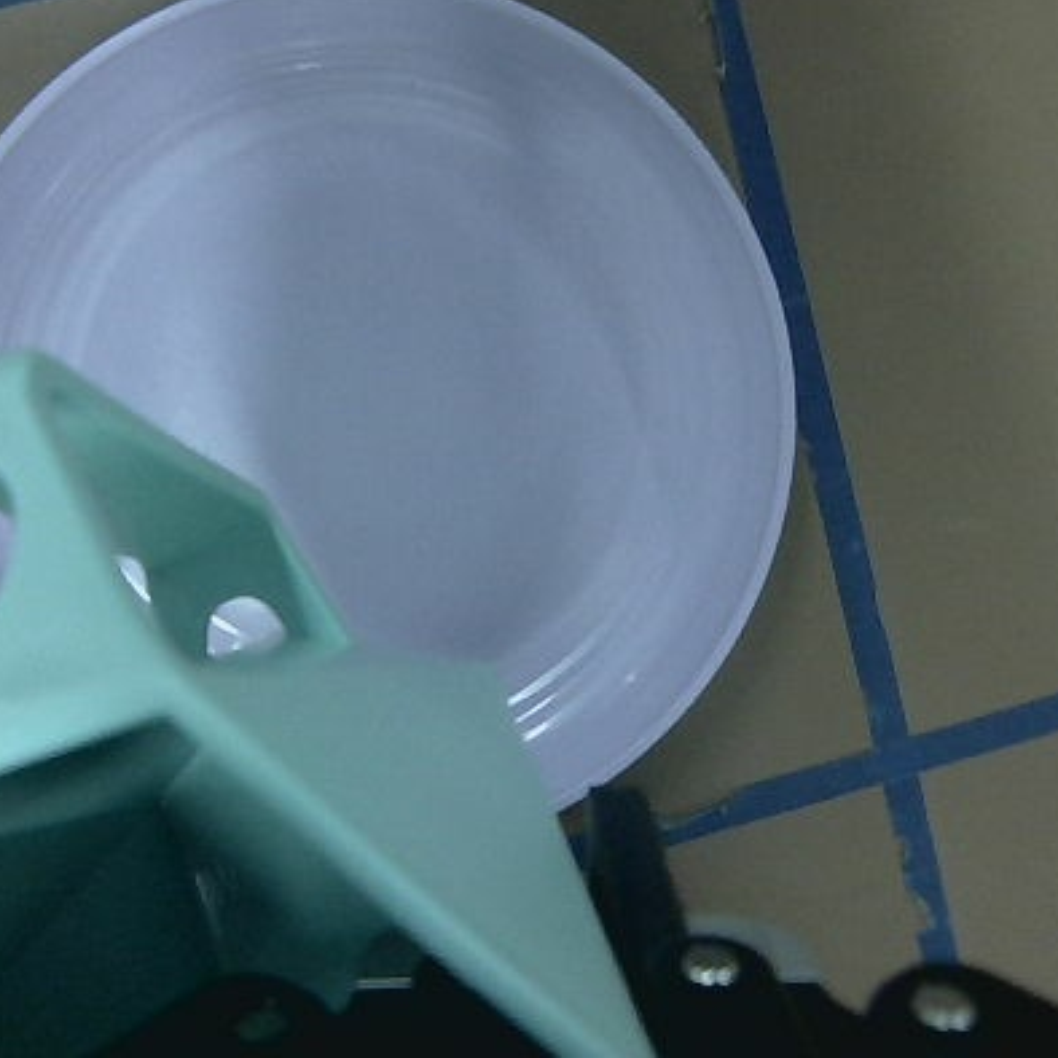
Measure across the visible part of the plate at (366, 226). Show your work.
Physical size ≈ 19.3 cm
Edges: (55, 84), (772, 552)
Size in the image = sqrt((772 - 55)^2 + (552 - 84)^2) = 856 px
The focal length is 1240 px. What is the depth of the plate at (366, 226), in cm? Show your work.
Depth = focal length * physical size / size in the image = 1240 * 19.3 / 856 = 28.0 cm
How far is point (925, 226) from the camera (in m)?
0.318
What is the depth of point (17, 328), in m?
0.286
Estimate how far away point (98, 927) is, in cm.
16.4
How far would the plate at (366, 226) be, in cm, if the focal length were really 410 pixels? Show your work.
Depth = focal length * physical size / size in the image = 410 * 19.3 / 856 = 9.2 cm
